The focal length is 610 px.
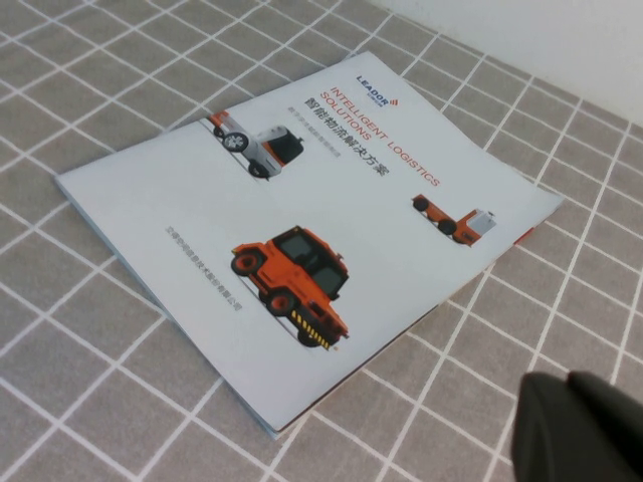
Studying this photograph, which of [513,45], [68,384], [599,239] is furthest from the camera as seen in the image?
[513,45]

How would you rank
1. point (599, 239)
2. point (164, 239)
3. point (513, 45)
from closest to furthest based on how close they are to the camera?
point (164, 239) → point (599, 239) → point (513, 45)

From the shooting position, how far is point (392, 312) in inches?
14.90

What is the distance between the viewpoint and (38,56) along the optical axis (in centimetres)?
45.4

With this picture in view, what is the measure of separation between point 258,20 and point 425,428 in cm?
38.1

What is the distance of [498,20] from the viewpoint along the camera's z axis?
0.563m

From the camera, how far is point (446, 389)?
35.6cm

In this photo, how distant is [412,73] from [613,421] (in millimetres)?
485

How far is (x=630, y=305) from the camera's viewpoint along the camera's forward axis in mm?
426

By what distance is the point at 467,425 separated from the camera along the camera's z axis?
34.4 centimetres

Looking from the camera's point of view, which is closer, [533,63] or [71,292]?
[71,292]

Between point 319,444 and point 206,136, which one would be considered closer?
point 319,444

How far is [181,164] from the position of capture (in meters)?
0.417

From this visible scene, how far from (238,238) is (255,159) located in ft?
0.244

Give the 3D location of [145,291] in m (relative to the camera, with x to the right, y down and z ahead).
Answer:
(-0.101, 0.022, 0.353)

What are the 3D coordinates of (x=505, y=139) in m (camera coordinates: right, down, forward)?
(0.156, -0.097, 0.513)

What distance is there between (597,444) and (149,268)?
30.9 cm

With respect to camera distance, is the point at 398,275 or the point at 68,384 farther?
the point at 398,275

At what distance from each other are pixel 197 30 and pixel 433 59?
0.695 ft

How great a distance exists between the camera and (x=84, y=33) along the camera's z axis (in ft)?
1.578

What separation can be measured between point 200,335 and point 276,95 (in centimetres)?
22.4

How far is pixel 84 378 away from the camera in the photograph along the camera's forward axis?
31.6cm

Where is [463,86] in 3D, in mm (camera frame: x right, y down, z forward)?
(128, -149, 545)
